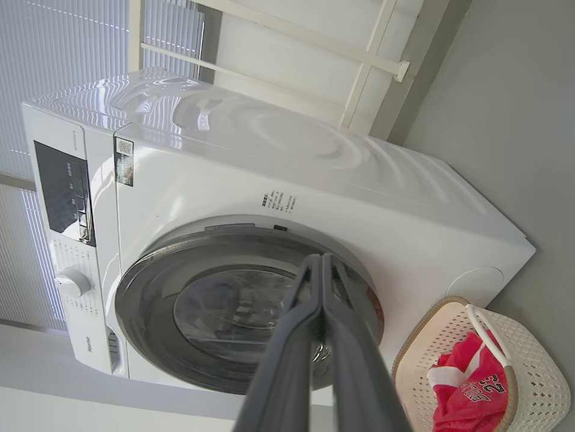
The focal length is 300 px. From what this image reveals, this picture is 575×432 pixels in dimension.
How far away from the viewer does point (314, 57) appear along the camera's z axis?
1067mm

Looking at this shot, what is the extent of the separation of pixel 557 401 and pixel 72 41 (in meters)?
1.62

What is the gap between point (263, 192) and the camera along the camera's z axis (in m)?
0.41

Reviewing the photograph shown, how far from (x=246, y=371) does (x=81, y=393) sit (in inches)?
68.01

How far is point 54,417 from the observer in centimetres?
168.8

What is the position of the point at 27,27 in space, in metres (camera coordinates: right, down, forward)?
(-0.942, -0.681, 1.071)

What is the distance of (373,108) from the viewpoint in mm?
1168

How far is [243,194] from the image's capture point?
41.7cm

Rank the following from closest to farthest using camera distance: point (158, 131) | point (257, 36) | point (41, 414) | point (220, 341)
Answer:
point (158, 131) < point (220, 341) < point (257, 36) < point (41, 414)

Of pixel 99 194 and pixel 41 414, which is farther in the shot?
pixel 41 414

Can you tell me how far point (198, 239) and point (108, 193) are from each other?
0.491 feet

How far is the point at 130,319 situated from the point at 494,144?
82.4 centimetres

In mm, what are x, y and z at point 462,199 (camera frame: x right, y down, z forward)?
(323, -31, 524)

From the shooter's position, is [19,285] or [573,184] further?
[19,285]

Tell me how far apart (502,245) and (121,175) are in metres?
0.58

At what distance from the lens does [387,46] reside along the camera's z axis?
1.10m

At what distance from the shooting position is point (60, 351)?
6.309 feet

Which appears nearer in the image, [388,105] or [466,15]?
[466,15]

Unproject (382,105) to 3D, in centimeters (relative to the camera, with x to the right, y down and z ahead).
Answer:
(37.8, -44.6, 115.7)

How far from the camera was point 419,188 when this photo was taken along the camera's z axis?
512mm

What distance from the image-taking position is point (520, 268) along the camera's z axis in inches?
18.85

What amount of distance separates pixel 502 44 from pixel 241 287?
2.758 ft

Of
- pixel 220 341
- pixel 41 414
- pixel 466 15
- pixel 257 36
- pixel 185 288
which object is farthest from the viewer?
pixel 41 414
